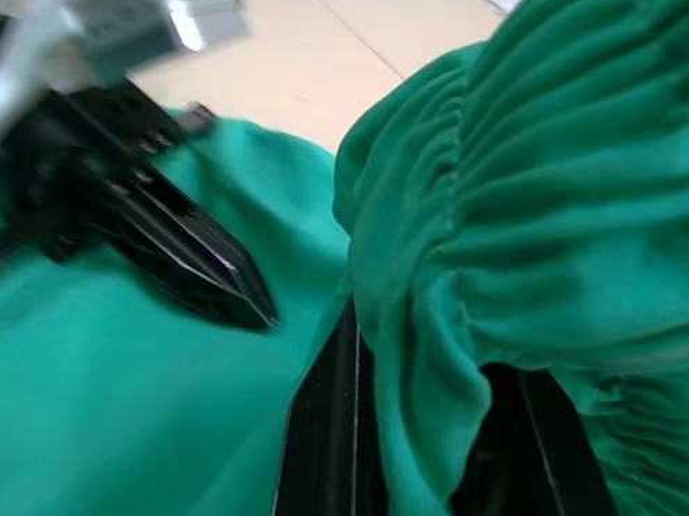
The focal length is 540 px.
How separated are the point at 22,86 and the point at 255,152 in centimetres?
9.5

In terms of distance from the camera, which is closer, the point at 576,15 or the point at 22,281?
the point at 576,15

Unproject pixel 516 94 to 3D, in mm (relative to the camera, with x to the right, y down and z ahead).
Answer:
(20, -19, 61)

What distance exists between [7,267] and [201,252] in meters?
0.062

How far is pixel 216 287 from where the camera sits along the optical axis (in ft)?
0.633

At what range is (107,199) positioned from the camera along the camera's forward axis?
0.190m

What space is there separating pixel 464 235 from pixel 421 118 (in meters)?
0.025

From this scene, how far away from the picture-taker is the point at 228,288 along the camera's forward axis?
194 mm

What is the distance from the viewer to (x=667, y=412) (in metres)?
0.077

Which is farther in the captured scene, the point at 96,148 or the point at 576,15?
the point at 96,148

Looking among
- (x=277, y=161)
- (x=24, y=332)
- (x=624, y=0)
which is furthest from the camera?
(x=277, y=161)

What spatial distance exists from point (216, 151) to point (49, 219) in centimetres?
7.3

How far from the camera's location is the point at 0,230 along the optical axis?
189 mm

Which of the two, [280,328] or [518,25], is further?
[280,328]

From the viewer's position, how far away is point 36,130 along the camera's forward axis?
7.22 inches

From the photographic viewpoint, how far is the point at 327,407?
0.209 feet

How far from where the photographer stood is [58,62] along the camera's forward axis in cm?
16.5

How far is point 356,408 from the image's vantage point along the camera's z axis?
0.208 ft

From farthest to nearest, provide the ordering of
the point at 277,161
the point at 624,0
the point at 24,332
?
the point at 277,161 > the point at 24,332 > the point at 624,0

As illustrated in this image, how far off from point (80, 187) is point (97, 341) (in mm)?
53

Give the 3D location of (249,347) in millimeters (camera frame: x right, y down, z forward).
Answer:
(-33, 32, 196)

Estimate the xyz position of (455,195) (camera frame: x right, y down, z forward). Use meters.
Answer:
(0.013, -0.007, 0.062)

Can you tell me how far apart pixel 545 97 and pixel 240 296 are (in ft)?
0.498
